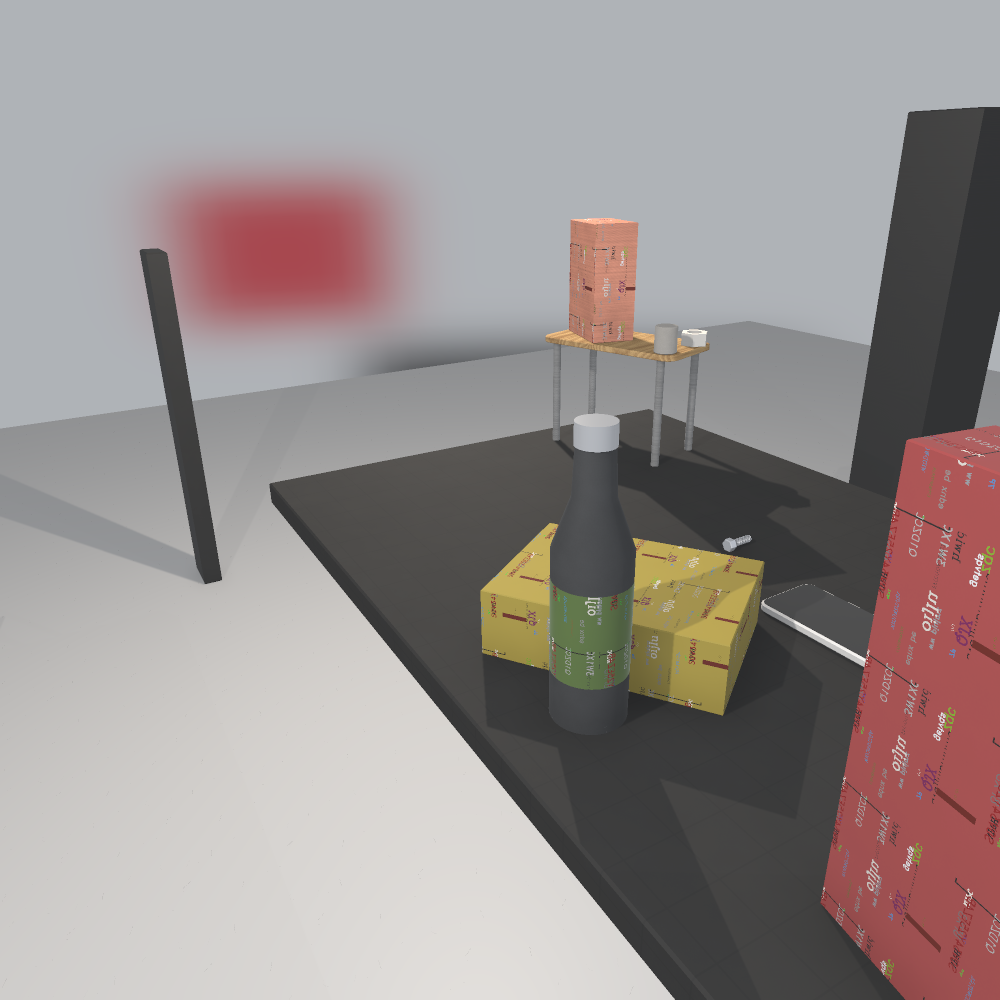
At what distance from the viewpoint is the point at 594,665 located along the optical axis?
0.57 m

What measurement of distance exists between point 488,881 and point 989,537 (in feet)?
4.60

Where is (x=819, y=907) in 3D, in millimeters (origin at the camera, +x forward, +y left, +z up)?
(455, -179, -229)

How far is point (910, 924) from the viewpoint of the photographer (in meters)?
0.39

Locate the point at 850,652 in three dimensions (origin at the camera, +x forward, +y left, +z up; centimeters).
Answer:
(67.5, -29.1, -12.7)

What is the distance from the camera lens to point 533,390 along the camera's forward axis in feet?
15.53

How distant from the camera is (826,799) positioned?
0.53 metres

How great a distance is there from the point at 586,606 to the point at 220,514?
2.82 meters

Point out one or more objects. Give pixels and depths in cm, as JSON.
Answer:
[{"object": "bottle", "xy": [591, 589], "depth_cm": 54.8}, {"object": "nut", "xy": [694, 338], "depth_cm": 107.8}]

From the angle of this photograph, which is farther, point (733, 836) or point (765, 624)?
point (765, 624)

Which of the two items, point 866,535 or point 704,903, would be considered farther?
point 866,535

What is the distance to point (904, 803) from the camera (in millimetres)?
385

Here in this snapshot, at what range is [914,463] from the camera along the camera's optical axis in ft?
1.15

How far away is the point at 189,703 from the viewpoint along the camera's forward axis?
80.14 inches

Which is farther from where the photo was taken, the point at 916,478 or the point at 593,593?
the point at 593,593

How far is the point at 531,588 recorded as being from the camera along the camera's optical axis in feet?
2.21

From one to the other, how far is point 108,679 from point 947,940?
2.17m

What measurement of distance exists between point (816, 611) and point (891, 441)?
244.4 cm
